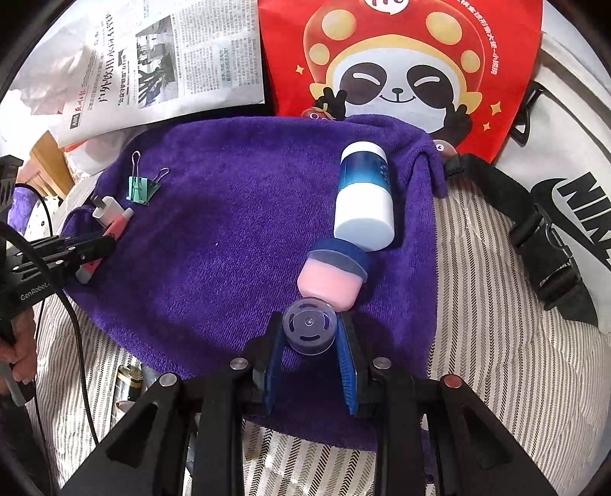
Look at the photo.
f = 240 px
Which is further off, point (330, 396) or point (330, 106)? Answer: point (330, 106)
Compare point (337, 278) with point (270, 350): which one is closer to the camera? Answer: point (270, 350)
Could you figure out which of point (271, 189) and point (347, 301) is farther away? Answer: point (271, 189)
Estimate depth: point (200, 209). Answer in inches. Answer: 6.9 inches
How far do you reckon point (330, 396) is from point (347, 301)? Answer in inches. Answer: 2.0 inches
